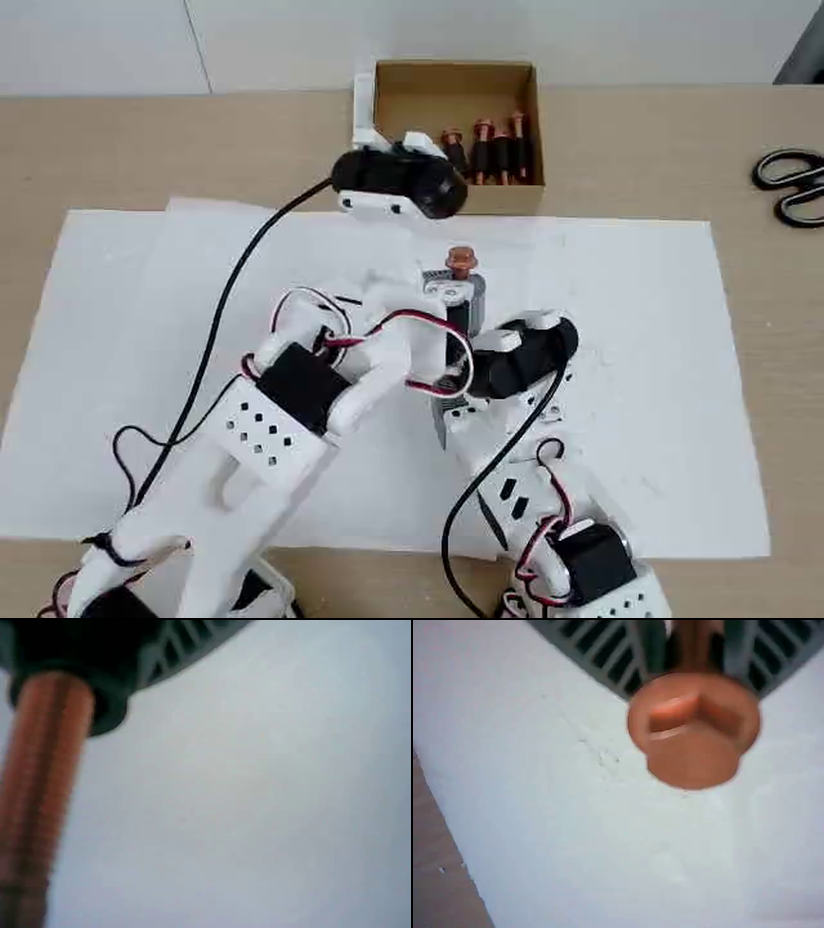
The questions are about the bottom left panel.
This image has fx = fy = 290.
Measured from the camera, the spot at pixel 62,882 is 228 mm away.
